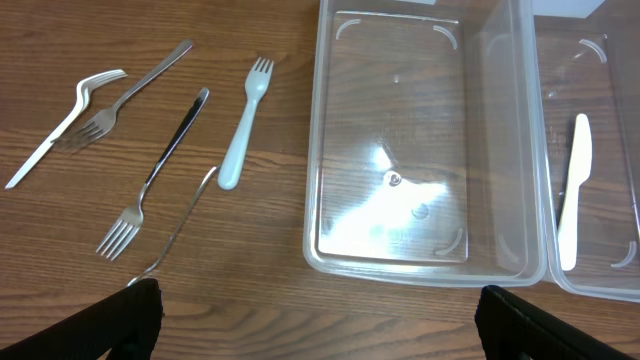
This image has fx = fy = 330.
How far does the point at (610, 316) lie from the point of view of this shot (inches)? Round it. Close to 13 inches.
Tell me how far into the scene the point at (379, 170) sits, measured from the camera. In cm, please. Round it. Looks like 36 centimeters.
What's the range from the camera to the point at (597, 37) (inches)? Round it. 16 inches.
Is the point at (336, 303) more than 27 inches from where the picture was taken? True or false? False.
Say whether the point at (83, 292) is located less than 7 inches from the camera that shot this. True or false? False.
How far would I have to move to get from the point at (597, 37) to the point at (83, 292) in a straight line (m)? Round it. approx 0.66 meters
